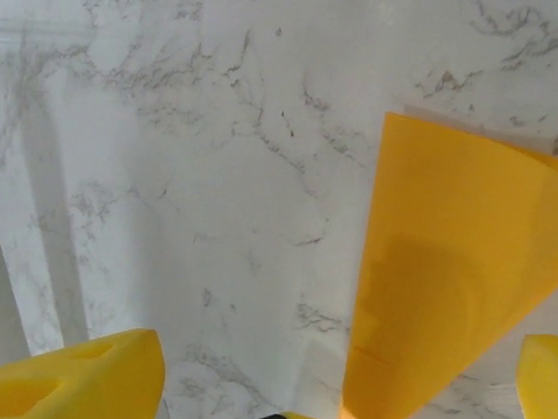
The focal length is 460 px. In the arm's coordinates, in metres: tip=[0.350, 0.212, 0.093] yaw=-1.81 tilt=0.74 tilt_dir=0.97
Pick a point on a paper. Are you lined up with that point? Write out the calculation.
Paper: at (478, 247)
Going straight down, the gripper lands at: (497, 254)
Error right in the image ≈ -0.008 m
Error up in the image ≈ 0.001 m
Image right, in the arm's axes = (cos(yaw), sin(yaw)) = (cos(-1.81), sin(-1.81)) = (-0.237, -0.972)
Image up, in the arm's axes = (-sin(yaw), cos(yaw)) = (0.972, -0.237)
Move = error right × image right + error up × image up = -0.008 × (-0.237, -0.972) + 0.001 × (0.972, -0.237) = (0.003, 0.008) m
Target = tip + move = (0.350, 0.212) + (0.003, 0.008) = (0.353, 0.220) m
Length of the move = √(0.003² + 0.008²) = 0.009 m
Lined up (within 0.02 m)? 0.009 < 0.02, so yes
